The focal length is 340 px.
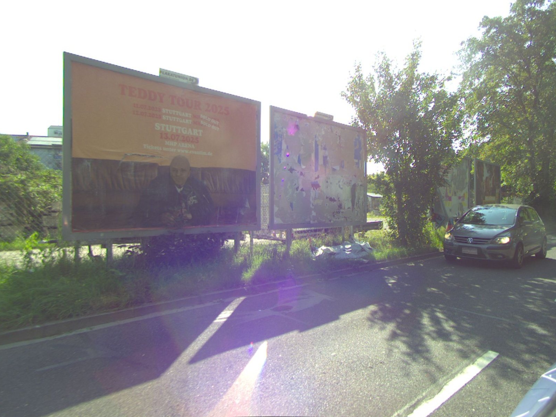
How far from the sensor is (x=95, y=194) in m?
5.48

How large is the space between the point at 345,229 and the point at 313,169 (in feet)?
6.75

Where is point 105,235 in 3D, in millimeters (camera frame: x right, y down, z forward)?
(-2799, 418, 5569)

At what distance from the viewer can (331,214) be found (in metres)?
9.26

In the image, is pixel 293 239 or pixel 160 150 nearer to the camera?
pixel 160 150

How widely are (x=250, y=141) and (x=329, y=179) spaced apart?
2.72m

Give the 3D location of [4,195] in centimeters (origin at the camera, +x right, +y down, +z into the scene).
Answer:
(-819, -39, 1028)

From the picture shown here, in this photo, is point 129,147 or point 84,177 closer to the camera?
point 84,177

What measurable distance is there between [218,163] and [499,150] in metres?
27.2

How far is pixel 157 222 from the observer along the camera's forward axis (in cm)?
616

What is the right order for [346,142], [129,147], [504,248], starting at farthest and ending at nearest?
1. [346,142]
2. [504,248]
3. [129,147]

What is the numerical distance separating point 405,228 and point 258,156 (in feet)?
19.4

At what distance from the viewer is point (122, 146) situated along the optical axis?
18.9ft

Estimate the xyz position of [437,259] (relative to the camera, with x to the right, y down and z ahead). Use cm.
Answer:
(439, 134, 953)

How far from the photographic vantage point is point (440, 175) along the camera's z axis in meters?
13.6

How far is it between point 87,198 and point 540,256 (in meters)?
12.0

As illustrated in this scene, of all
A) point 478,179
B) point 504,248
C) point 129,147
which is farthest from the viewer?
point 478,179

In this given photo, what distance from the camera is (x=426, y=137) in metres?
10.8

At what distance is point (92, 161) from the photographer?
547 centimetres

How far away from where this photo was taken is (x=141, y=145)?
19.5 feet

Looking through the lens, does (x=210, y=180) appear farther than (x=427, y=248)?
No

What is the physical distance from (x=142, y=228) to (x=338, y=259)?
4281 mm

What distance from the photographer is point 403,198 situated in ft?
36.7
